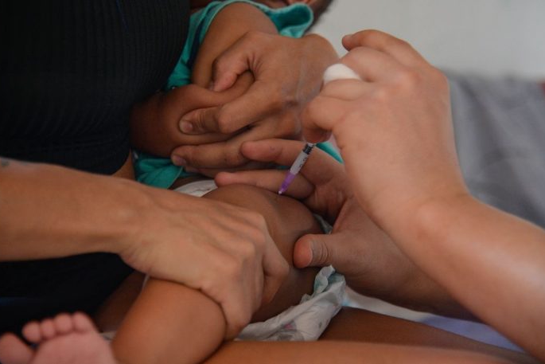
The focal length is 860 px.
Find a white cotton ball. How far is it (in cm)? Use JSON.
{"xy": [339, 73], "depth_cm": 54.8}
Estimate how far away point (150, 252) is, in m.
0.52
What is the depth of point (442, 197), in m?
0.51
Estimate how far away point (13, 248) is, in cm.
47.5
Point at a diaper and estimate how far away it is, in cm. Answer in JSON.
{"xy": [309, 304], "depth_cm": 62.3}
